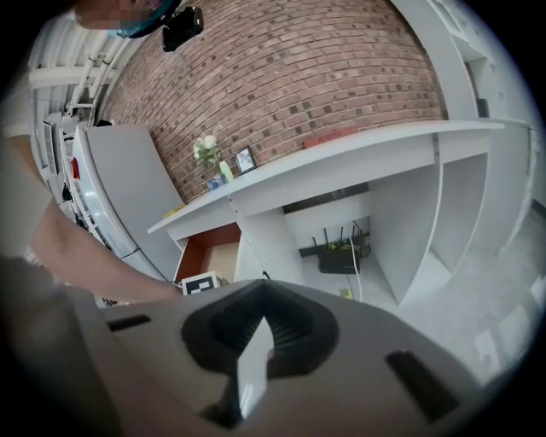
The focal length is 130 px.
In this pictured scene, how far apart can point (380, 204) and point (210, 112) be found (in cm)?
109.2

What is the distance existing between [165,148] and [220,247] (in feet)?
3.140

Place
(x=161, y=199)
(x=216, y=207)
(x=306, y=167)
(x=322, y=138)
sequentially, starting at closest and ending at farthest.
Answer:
(x=306, y=167), (x=216, y=207), (x=322, y=138), (x=161, y=199)

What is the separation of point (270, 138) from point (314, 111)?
28.9 cm

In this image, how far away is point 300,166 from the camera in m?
0.225

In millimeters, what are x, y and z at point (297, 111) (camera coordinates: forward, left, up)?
(578, -160, 578)

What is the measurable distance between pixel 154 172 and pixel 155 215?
0.317 meters

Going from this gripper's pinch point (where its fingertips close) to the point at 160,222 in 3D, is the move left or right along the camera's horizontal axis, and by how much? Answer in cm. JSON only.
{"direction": "left", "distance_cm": 36.6}

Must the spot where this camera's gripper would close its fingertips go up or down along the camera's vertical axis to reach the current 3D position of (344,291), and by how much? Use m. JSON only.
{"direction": "down", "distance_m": 0.358}

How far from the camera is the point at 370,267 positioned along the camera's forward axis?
626 millimetres

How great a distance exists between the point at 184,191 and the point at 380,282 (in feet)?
4.824

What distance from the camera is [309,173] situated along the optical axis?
8.98 inches

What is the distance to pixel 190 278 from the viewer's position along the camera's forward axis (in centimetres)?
19.4

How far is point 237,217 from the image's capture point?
1.021 feet

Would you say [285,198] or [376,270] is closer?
[285,198]

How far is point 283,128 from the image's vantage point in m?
0.636

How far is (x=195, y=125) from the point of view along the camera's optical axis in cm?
68.6

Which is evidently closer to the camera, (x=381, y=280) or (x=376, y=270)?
(x=381, y=280)

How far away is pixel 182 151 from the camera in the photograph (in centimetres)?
78.3

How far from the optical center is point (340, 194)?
0.676m

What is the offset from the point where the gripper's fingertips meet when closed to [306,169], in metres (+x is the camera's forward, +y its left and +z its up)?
(0.119, -0.079, 0.142)

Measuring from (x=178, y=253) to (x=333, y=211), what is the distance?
1.026 metres

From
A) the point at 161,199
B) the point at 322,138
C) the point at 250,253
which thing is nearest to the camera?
the point at 250,253

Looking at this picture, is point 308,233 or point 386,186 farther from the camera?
point 308,233

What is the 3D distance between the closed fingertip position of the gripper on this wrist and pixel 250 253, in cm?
24.8

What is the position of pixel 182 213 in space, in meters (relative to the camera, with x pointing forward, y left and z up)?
(0.262, 0.193, 0.008)

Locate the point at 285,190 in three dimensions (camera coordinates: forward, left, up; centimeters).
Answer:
(25.7, -3.5, 5.4)
